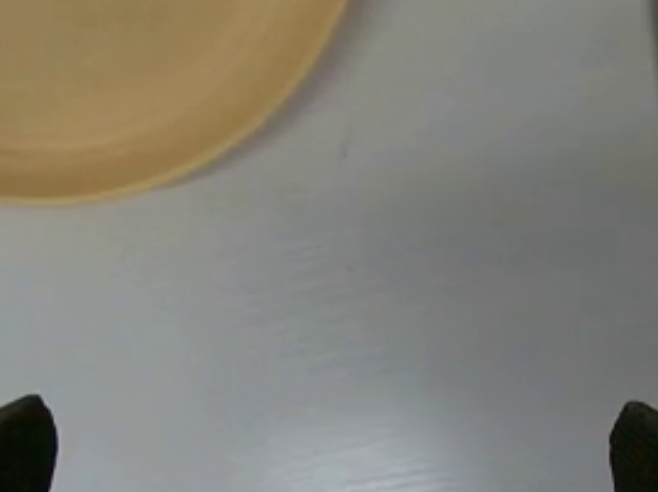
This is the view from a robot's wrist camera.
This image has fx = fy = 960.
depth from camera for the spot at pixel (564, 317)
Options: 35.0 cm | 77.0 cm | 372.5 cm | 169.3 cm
35.0 cm
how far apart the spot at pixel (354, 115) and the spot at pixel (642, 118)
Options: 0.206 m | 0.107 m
0.107 m
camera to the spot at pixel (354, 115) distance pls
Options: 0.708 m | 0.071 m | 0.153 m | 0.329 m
0.329 m
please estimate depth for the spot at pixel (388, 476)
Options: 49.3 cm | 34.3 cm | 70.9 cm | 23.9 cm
34.3 cm
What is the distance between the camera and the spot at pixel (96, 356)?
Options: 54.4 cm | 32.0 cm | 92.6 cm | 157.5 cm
32.0 cm
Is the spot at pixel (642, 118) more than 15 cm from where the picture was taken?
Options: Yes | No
Yes
